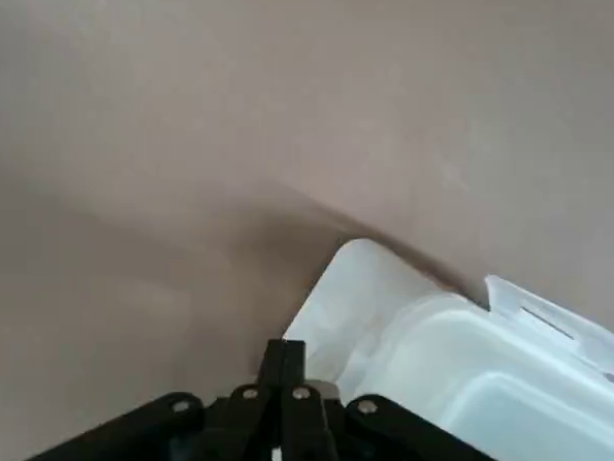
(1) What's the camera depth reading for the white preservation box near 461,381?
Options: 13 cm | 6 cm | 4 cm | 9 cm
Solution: 13 cm
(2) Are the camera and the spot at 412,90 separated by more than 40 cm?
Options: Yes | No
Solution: No
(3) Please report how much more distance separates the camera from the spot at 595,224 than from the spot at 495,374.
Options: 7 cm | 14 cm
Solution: 14 cm
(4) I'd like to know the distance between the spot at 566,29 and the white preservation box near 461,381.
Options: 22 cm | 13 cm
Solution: 22 cm
